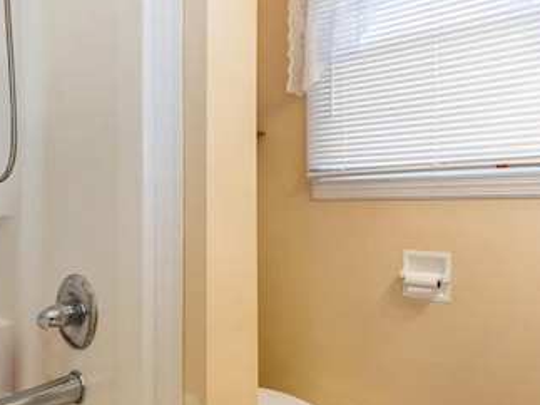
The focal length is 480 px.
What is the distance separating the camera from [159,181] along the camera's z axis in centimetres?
76

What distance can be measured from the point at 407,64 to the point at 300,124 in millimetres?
441

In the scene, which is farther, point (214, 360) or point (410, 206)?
point (410, 206)

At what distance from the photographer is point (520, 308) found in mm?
1361

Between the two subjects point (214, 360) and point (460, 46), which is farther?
point (460, 46)

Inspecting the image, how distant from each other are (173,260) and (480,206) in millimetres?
1051

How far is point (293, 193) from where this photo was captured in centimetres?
185

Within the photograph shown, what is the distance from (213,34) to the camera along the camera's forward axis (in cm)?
75

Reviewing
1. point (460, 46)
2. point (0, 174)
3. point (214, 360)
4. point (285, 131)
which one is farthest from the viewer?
point (285, 131)

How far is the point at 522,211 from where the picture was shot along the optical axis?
4.51ft

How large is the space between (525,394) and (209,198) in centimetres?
118

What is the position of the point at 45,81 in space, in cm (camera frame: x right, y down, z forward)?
(-47, -25, 104)

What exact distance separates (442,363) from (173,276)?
108 centimetres

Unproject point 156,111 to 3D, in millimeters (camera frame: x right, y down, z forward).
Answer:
(-177, -137, 766)

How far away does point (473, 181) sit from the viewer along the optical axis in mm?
1444

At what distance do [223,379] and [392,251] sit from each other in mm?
999

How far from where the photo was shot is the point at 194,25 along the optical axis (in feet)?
2.49

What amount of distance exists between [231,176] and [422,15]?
1082 millimetres

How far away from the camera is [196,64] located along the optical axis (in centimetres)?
75

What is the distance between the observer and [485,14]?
143 centimetres

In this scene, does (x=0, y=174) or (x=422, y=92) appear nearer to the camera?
(x=0, y=174)

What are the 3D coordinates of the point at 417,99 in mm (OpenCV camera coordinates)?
(460, -312, 1546)

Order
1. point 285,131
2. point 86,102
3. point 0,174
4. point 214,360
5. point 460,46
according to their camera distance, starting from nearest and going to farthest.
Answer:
1. point 214,360
2. point 86,102
3. point 0,174
4. point 460,46
5. point 285,131
